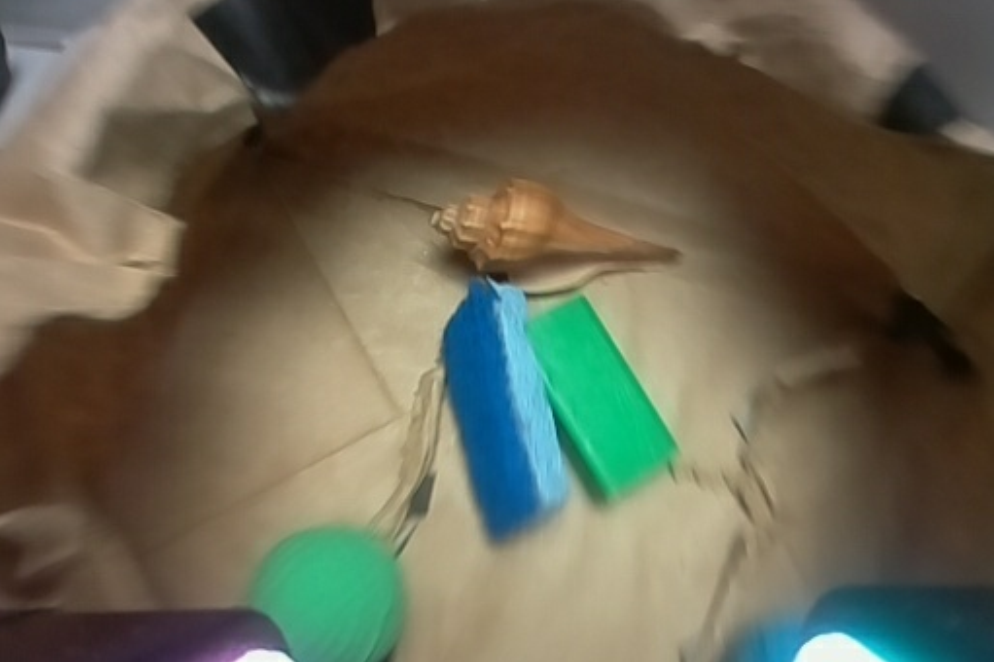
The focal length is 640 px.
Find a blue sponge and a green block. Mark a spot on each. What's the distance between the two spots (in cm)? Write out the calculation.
Blue sponge: pixel (500, 404), depth ≈ 18.9 cm
Green block: pixel (621, 439), depth ≈ 20.7 cm
Gap in the image plane ≈ 4.0 cm
Depth gap = 20.7 - 18.9 = 1.8 cm
Distance = √(gap in the image plane² + depth gap²) = √(4.0² + 1.8²) = 4.4 cm
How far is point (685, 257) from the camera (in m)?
0.234
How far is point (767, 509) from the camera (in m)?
0.220
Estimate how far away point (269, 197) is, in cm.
21.4
